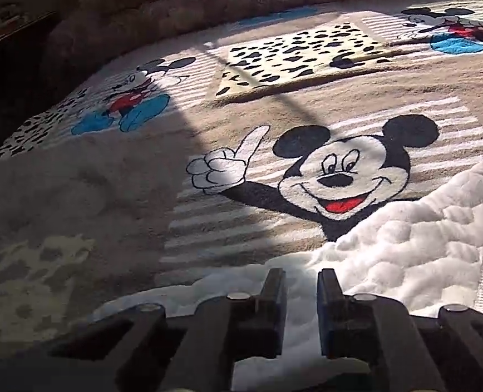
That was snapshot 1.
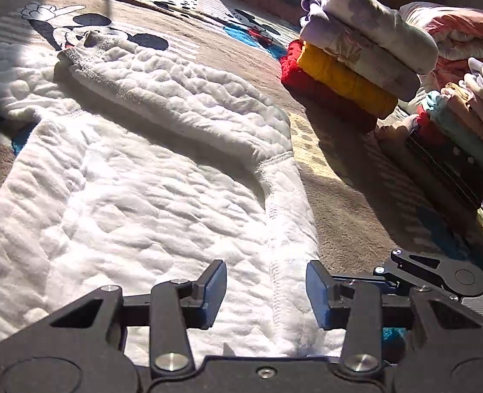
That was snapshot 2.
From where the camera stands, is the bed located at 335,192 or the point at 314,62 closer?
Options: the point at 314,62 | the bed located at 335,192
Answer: the bed located at 335,192
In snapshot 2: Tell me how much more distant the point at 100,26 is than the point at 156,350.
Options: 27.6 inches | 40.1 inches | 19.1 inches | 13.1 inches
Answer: 13.1 inches
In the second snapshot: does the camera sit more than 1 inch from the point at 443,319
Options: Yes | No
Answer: Yes
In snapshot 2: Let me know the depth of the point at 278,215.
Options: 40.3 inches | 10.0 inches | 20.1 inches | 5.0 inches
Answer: 10.0 inches
